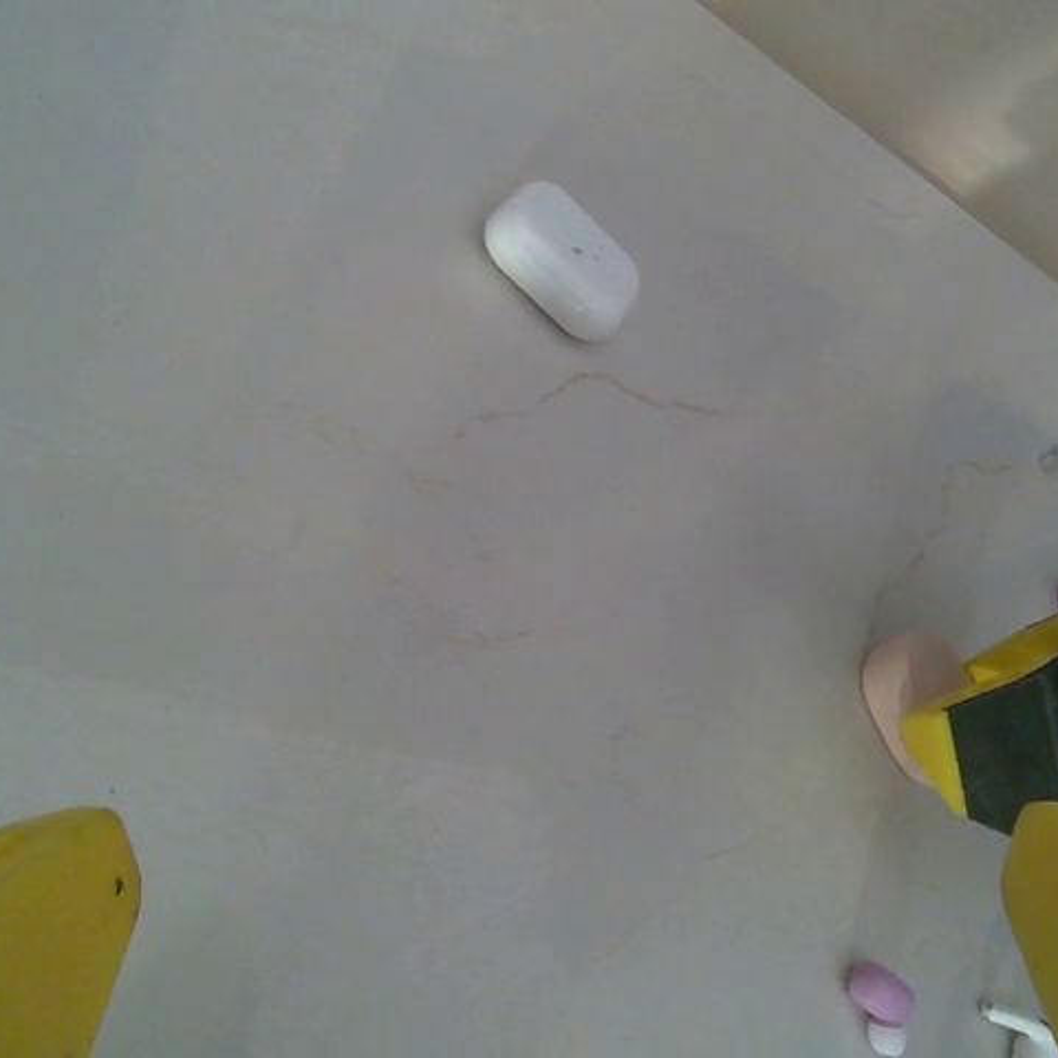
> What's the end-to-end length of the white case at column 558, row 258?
The maximum extent of the white case at column 558, row 258 is roughly 2.3 inches.
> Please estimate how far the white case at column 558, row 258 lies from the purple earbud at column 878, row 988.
The white case at column 558, row 258 and the purple earbud sit about 10.2 inches from each other.
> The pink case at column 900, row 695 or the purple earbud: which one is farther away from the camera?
Comparing the pink case at column 900, row 695 with the purple earbud, the object at greater depth is the pink case.
